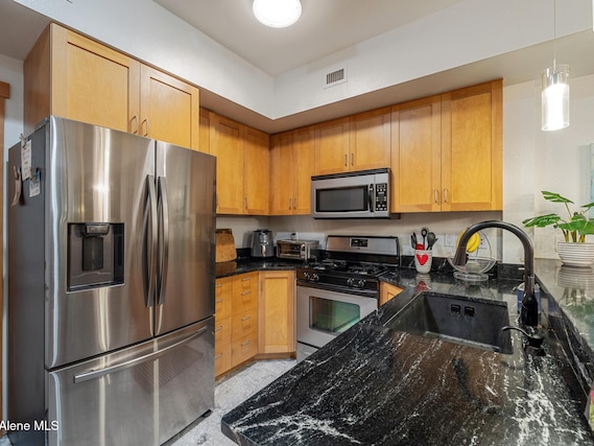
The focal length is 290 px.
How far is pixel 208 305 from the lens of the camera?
194cm

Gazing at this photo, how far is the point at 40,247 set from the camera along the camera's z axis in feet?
4.25

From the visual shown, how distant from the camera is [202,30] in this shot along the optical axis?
210 cm

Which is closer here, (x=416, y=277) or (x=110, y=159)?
(x=110, y=159)

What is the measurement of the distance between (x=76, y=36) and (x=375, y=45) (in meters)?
1.92

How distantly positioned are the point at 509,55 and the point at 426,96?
608 millimetres

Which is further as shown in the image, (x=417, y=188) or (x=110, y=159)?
(x=417, y=188)

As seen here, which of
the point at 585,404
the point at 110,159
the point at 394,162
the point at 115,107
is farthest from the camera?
the point at 394,162

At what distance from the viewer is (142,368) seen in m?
1.55

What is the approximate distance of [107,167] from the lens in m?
1.40

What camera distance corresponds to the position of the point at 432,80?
211 cm

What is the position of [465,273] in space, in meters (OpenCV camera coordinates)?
(1.22, 0.37, 2.19)

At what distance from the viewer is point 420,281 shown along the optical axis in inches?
81.2

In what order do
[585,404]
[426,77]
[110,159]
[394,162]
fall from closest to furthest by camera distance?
[585,404] < [110,159] < [426,77] < [394,162]

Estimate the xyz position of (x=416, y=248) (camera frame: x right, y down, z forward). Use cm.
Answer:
(99, 21, 250)

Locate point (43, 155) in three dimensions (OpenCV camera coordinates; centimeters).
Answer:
(-114, -30, 126)

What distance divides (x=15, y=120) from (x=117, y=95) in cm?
70

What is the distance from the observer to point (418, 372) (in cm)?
79

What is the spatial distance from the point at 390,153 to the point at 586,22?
126 centimetres

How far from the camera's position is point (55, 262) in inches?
49.0

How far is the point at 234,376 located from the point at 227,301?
669 mm

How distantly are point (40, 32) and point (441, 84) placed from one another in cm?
250

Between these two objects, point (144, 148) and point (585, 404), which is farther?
point (144, 148)
